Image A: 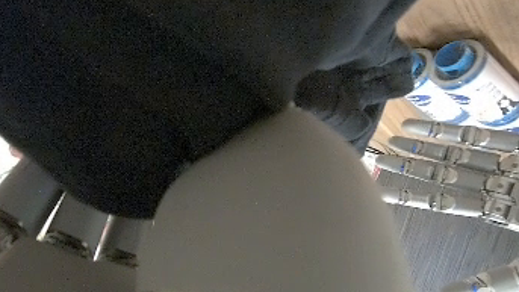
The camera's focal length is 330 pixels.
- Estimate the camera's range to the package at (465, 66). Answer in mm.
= 435
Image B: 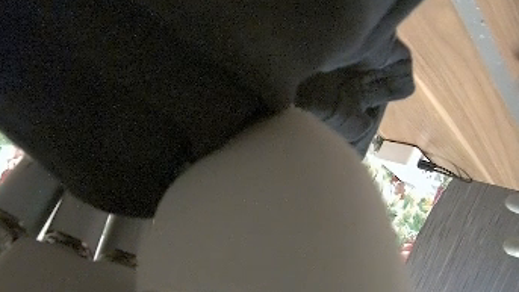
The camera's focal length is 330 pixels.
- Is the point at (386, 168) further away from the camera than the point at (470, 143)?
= Yes.
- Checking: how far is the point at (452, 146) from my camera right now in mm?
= 779
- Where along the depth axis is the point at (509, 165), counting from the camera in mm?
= 760
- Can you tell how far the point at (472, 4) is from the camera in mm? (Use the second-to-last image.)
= 400
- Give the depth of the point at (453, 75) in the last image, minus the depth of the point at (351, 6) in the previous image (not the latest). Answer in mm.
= 468
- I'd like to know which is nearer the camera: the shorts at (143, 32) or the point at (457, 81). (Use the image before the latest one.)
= shorts at (143, 32)
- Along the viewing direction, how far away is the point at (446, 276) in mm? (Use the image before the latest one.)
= 1896
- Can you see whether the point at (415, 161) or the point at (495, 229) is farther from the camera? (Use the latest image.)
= point at (495, 229)
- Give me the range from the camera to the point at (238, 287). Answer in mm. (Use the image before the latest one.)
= 51
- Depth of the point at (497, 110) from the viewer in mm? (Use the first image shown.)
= 483
